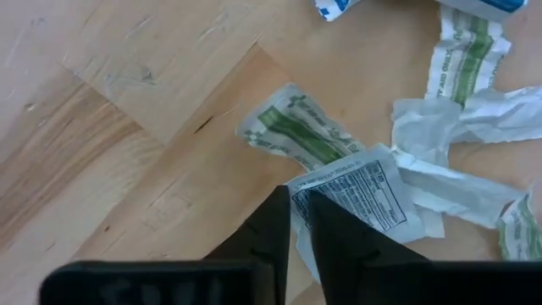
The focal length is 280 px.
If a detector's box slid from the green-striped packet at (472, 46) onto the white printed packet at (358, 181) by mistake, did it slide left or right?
Left

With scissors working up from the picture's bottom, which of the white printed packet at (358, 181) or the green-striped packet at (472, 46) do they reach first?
The white printed packet

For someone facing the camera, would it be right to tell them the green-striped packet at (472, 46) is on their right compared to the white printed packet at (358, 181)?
No

